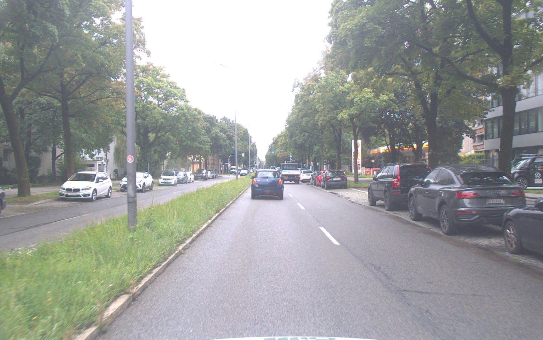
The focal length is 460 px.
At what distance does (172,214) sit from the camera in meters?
11.1

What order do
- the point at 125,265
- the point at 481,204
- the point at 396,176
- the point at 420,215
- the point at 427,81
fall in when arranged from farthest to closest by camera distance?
the point at 427,81 > the point at 396,176 > the point at 420,215 > the point at 481,204 > the point at 125,265

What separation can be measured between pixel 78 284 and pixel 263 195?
725 inches

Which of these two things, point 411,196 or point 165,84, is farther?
point 165,84

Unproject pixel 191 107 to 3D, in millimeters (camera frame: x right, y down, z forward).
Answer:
(-9042, -6108, 49050)

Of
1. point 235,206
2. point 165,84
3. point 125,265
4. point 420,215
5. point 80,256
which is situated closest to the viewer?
point 125,265

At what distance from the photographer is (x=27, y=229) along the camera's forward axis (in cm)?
1306

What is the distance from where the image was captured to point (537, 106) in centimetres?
4267

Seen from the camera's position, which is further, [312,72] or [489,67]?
[312,72]

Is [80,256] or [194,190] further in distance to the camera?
[194,190]

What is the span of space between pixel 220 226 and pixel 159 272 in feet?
19.6

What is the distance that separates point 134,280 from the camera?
5597 millimetres

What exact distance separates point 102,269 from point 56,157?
49.9m

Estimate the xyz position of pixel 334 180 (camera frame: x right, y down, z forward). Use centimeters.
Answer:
(469, 101, 3630)

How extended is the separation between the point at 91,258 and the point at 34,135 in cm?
4162

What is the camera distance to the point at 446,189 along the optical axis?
11.7m

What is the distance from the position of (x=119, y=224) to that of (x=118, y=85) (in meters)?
28.2

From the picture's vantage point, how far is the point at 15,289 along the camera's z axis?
3948 millimetres

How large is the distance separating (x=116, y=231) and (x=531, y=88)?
2021 cm

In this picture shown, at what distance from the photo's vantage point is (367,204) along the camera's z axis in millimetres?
20818

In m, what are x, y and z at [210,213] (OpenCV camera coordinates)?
(-1.88, 1.28, 13.21)

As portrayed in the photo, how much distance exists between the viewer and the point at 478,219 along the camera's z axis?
10746 millimetres

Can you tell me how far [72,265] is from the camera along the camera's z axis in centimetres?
498
